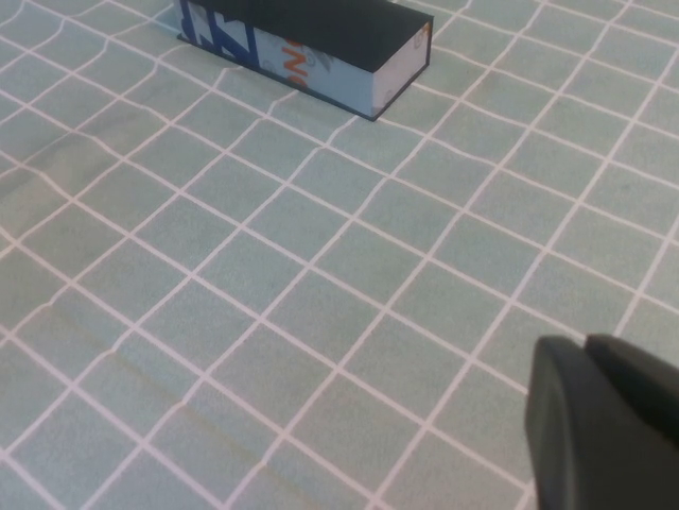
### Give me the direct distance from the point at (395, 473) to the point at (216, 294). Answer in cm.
About 13.8 cm.

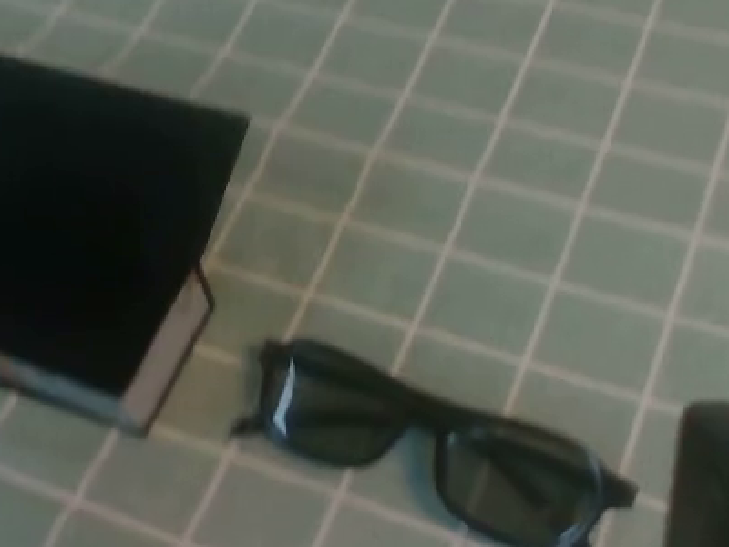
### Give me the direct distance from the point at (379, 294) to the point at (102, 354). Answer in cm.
About 13.7 cm.

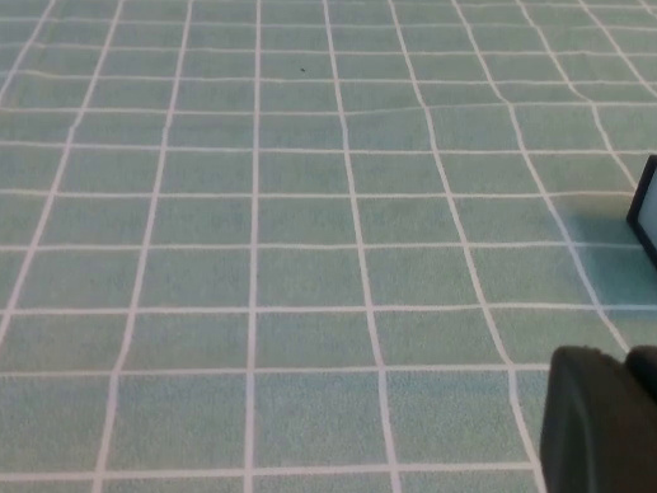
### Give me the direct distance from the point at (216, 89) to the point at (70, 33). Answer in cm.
About 12.4 cm.

